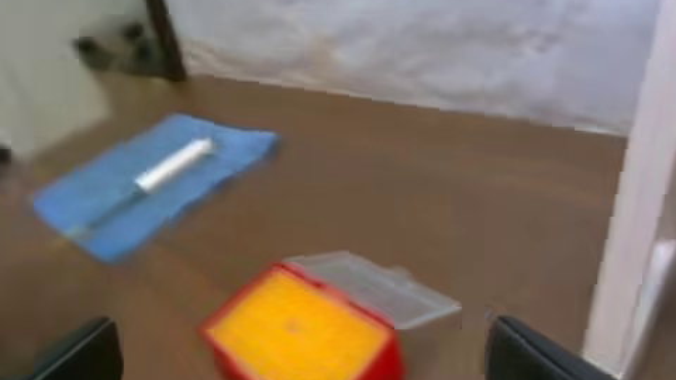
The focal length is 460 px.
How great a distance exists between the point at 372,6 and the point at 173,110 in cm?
47.3

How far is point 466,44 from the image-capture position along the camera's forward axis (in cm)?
62.1

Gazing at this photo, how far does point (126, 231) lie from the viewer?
22.80 inches

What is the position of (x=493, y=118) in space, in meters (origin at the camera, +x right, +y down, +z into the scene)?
(0.210, -0.097, 0.642)

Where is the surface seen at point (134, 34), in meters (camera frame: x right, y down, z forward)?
(-0.650, -0.498, 1.409)

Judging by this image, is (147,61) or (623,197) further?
(147,61)

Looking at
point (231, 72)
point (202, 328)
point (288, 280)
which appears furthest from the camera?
point (231, 72)

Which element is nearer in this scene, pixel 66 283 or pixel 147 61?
pixel 66 283

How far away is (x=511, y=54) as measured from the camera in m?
0.591

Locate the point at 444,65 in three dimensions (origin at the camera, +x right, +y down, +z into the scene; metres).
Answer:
(0.148, -0.176, 0.658)

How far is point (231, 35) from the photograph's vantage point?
937 mm

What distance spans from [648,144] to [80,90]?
1.906 m

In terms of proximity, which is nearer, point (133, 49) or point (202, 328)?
point (202, 328)

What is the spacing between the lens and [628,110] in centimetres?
54.1

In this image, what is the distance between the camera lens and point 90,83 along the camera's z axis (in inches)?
68.39

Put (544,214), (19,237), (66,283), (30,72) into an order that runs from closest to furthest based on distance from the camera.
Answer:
(544,214)
(66,283)
(19,237)
(30,72)

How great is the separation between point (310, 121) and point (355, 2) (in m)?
0.197

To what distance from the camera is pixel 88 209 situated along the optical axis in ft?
2.131

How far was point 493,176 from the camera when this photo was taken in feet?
1.760

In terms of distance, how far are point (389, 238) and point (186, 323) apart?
21.7 centimetres

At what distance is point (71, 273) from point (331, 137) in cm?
39.4

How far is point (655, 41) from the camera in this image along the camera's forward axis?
23.2 centimetres

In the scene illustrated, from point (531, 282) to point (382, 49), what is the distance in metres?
0.438
